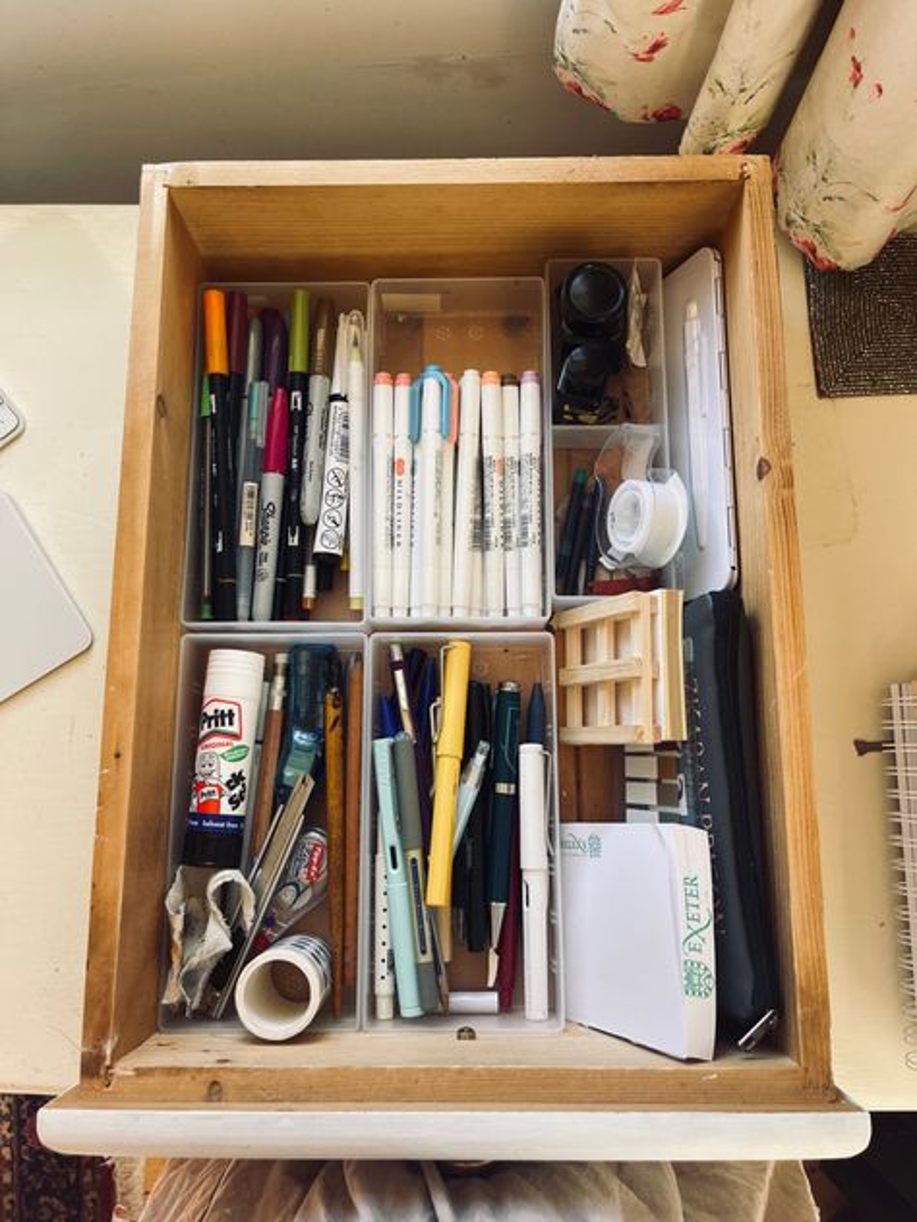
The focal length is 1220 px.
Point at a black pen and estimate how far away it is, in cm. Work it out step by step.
Pixel: (296, 459)
Endpoints: (293, 617), (300, 289)
Size in pixels = sqrt((300 - 293)**2 + (617 - 289)**2) = 328 px
Real size ~ 18.4 cm
Depth = focal length * real size / size in pixels = 1220 * 18.4 / 328 = 68.4 cm
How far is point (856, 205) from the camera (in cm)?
63.4
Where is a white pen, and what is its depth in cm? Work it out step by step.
Pixel: (354, 457)
Endpoints: (354, 310), (358, 608)
Size in pixels = sqrt((358 - 354)**2 + (608 - 310)**2) = 298 px
Real size ~ 16.8 cm
Depth = focal length * real size / size in pixels = 1220 * 16.8 / 298 = 68.8 cm
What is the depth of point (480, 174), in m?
0.623
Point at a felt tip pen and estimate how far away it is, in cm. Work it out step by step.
Pixel: (219, 455)
Endpoints: (215, 289), (227, 617)
Size in pixels = sqrt((227 - 215)**2 + (617 - 289)**2) = 328 px
Real size ~ 18.1 cm
Depth = focal length * real size / size in pixels = 1220 * 18.1 / 328 = 67.3 cm
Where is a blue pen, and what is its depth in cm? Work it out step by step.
Pixel: (397, 884)
Endpoints: (380, 739), (411, 1018)
Size in pixels = sqrt((411 - 380)**2 + (1018 - 739)**2) = 281 px
Real size ~ 14.2 cm
Depth = focal length * real size / size in pixels = 1220 * 14.2 / 281 = 61.7 cm
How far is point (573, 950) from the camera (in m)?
0.621
